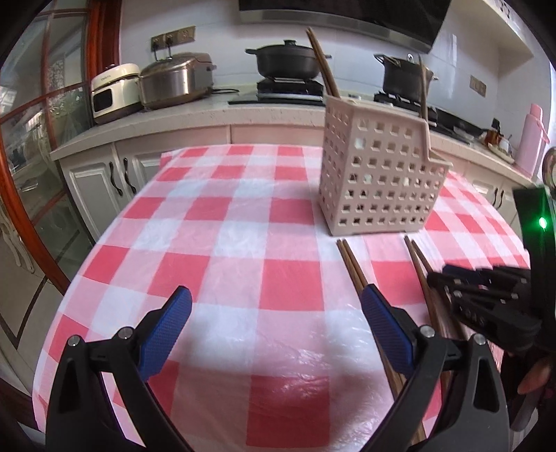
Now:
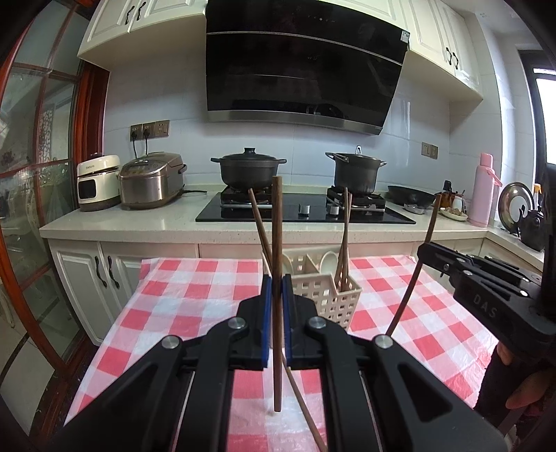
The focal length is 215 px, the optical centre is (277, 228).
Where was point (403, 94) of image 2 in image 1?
[452, 24]
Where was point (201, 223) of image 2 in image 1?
[235, 105]
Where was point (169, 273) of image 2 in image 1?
[193, 159]
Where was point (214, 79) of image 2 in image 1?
out of view
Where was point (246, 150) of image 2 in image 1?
[285, 42]
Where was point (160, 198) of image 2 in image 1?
[186, 92]
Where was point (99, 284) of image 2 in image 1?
[114, 194]
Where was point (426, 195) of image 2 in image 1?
[474, 128]
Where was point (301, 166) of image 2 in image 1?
[344, 71]
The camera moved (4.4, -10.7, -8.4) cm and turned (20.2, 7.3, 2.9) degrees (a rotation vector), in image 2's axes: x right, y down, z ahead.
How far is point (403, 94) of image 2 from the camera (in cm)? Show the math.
Same point in image 1: (452, 24)
Lens distortion: too large to triangulate
Depth by eye: about 100.0 cm
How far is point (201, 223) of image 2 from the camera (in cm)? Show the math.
Same point in image 1: (235, 105)
Lens distortion: too large to triangulate
Depth by eye: about 61.0 cm
